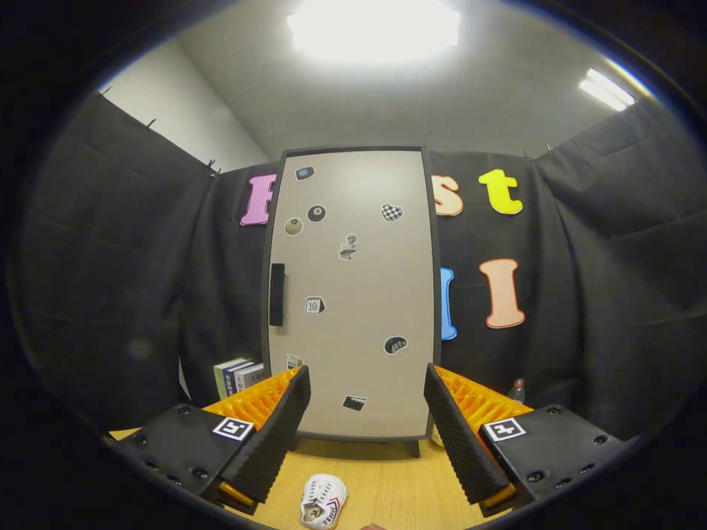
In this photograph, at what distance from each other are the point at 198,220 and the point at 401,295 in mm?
1151

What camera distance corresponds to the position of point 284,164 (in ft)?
1.934

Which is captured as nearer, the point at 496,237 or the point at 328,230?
the point at 328,230

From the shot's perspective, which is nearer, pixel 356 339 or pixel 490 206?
pixel 356 339

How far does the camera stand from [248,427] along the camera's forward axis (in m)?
0.068

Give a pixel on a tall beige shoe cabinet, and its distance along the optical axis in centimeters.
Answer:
[353, 294], 48.5 centimeters

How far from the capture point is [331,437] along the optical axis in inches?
16.35

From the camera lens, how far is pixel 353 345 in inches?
18.15

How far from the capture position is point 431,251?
477 millimetres

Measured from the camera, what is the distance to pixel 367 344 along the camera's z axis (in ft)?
1.500

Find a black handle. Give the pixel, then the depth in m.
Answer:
(277, 294), 0.495 m

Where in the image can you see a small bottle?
(517, 390)

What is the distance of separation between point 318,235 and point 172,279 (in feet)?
2.867

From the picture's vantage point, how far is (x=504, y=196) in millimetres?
890

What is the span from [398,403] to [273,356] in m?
0.293

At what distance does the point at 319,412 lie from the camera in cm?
43.6

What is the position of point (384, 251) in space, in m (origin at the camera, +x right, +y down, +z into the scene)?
(0.063, -0.033, 0.495)

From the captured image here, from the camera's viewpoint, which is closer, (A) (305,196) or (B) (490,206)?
(A) (305,196)

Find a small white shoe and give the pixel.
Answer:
(322,500)

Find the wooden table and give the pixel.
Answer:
[391,478]

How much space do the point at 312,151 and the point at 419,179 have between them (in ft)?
0.991

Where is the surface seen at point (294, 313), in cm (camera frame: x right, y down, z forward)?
(-12.8, 11.6, 49.5)
